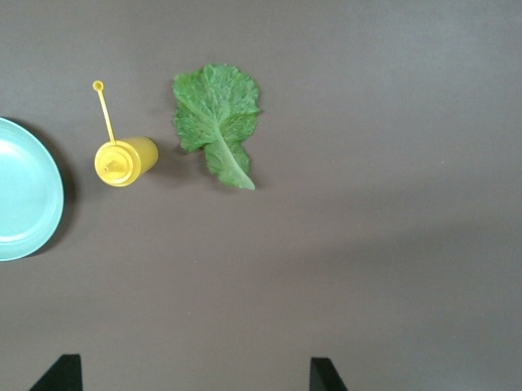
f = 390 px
Input: vertical distance from gripper axis to the green lettuce leaf @ (218, 120) (tool frame)?
Output: Up 15.4cm.
Input: Self-check: in my camera frame, up or down to aim at the yellow squeeze bottle @ (124, 161)?
Output: Up.
Input: Do I correct left or right to get aligned with the yellow squeeze bottle @ (124, 161)?
Output: Left.
Input: How far does the hand need to go straight ahead to be even with the green lettuce leaf @ (218, 120)?
Output: 36.1cm.
Input: Please report the distance between the lens and the yellow squeeze bottle @ (124, 161).
Output: 38.9cm.
